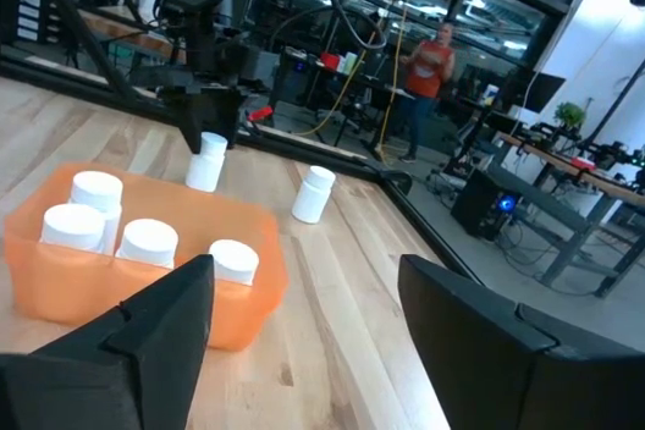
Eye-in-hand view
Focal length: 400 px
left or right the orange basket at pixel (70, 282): left
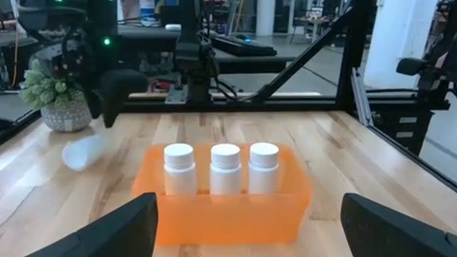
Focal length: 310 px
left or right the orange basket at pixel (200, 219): left
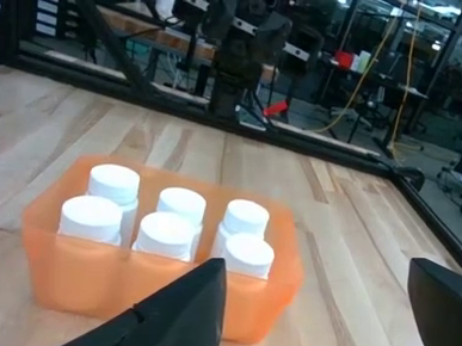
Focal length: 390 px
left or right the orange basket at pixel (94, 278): left
